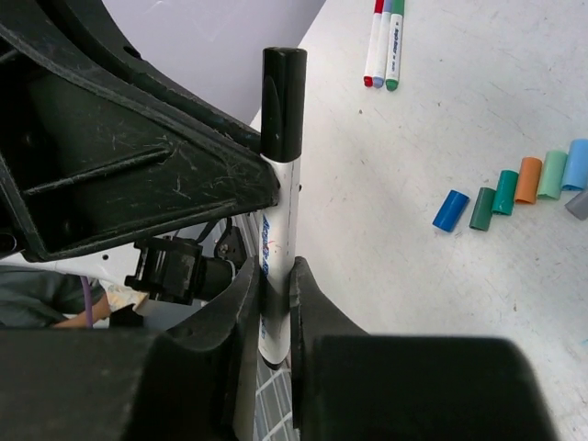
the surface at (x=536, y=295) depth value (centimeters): 22.3
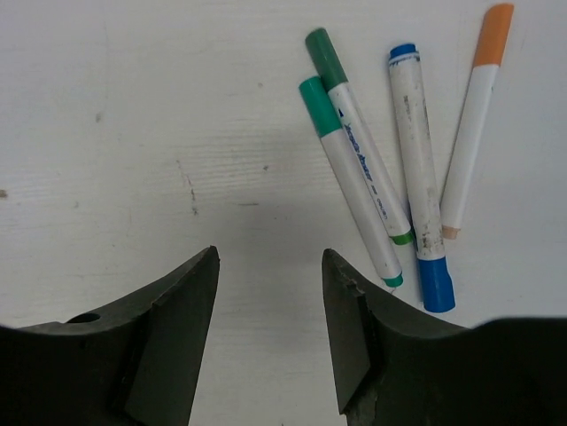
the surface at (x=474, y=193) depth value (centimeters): 19.6
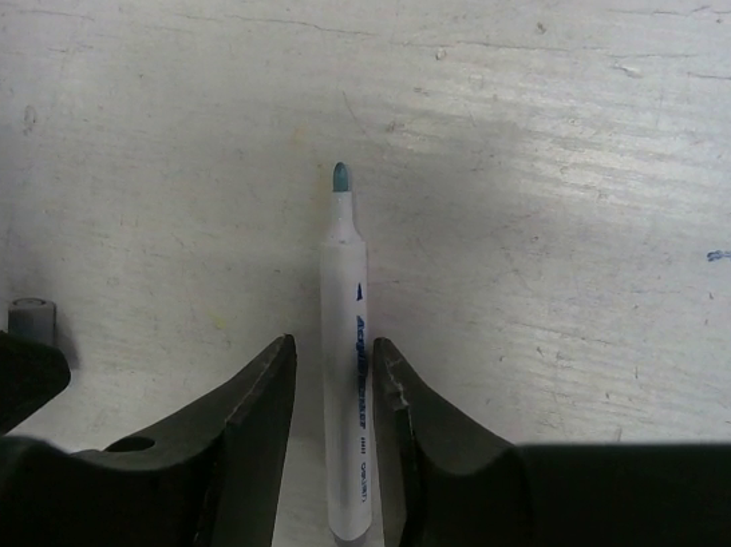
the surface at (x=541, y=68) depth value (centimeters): 13.1
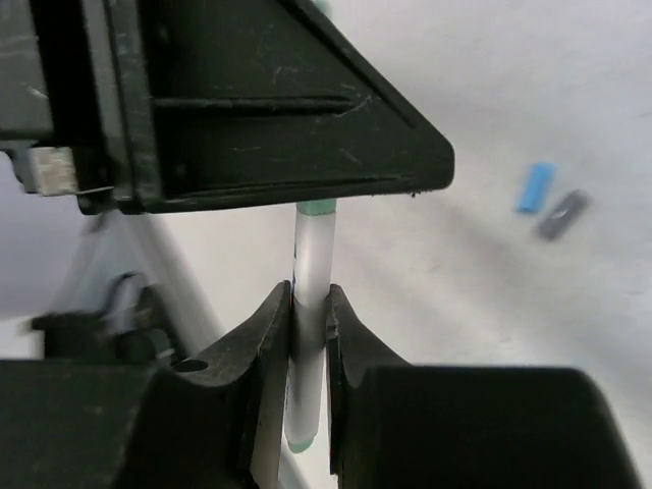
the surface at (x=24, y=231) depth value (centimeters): 59.4
